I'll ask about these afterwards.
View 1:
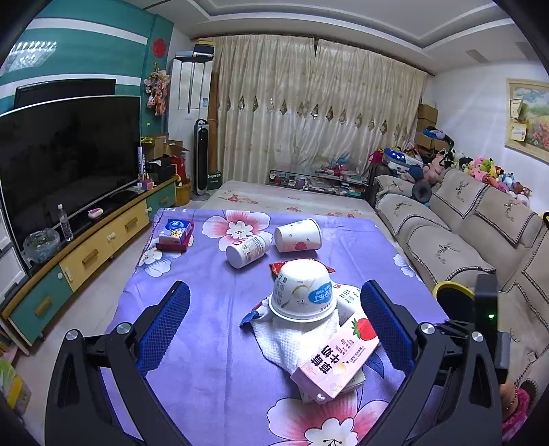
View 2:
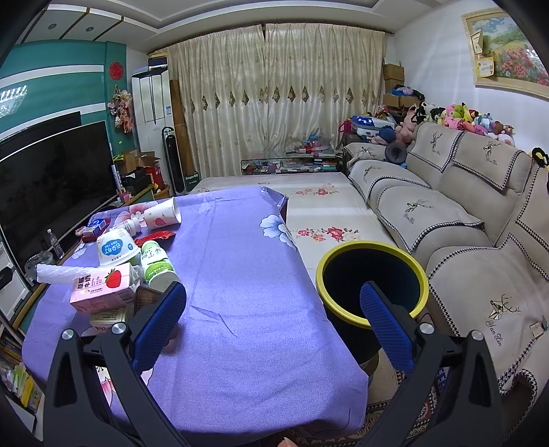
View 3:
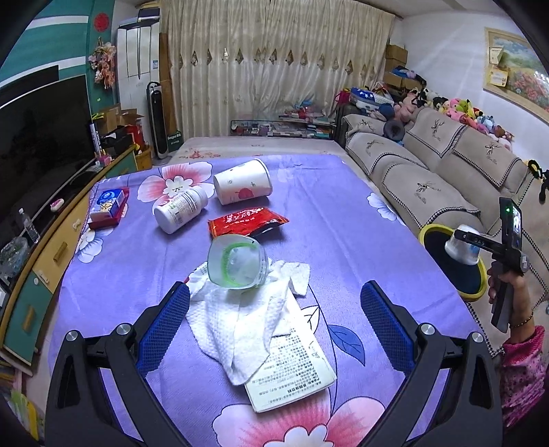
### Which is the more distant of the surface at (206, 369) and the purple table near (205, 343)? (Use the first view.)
the purple table near (205, 343)

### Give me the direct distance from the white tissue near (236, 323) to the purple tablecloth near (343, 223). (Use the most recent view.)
0.245 metres

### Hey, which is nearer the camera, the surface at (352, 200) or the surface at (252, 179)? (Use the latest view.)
the surface at (252, 179)

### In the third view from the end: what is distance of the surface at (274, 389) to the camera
0.197 metres

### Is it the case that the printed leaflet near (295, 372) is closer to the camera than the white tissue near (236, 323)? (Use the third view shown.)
yes

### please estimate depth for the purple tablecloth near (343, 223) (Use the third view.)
0.341 metres

